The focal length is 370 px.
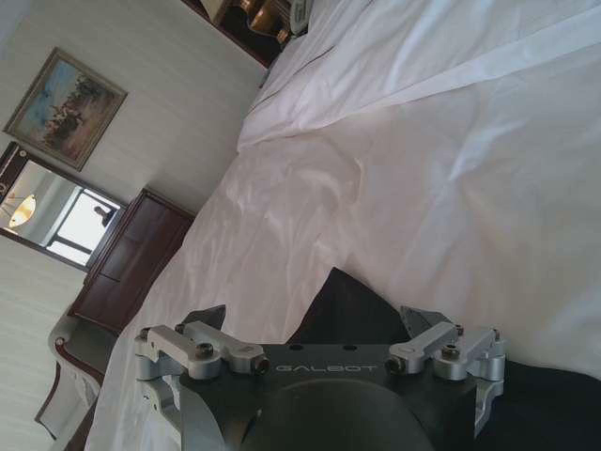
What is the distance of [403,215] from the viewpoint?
1.373ft

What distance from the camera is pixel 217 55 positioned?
3.280 meters

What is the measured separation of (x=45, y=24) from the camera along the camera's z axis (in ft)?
9.264

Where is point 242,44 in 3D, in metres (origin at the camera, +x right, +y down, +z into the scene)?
(-0.475, -1.620, 3.216)

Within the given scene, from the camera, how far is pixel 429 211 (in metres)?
0.391

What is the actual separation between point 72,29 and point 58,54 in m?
0.231

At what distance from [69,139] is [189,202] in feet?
3.535

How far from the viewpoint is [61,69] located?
9.507ft

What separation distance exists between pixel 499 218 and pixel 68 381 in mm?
3736

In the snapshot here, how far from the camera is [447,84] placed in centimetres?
46.7

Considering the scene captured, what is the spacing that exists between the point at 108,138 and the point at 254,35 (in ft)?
5.075

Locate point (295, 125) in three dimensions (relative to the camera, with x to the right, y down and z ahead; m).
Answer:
(-0.004, -0.275, 0.979)

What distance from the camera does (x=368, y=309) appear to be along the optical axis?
38.4cm

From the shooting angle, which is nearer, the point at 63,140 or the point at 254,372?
the point at 254,372

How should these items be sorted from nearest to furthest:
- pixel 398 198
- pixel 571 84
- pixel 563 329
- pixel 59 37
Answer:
1. pixel 563 329
2. pixel 571 84
3. pixel 398 198
4. pixel 59 37

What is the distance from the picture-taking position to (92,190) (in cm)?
308.4

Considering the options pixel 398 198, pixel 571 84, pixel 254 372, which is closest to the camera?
pixel 254 372

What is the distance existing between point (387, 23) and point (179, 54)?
10.140 feet

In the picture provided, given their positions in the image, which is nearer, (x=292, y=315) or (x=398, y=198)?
(x=398, y=198)

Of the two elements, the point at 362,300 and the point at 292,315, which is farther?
the point at 292,315

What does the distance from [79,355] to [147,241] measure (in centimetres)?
95.7

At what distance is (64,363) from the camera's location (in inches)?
103.17

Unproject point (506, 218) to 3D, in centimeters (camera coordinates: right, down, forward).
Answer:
(18.1, -0.9, 31.5)
